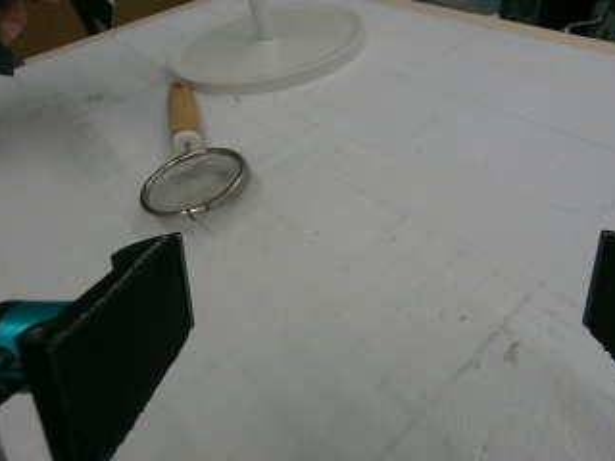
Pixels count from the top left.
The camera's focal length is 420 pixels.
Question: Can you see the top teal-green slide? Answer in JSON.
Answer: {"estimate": false}

Question: Do you see a strainer anywhere? Answer in JSON.
Answer: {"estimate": true}

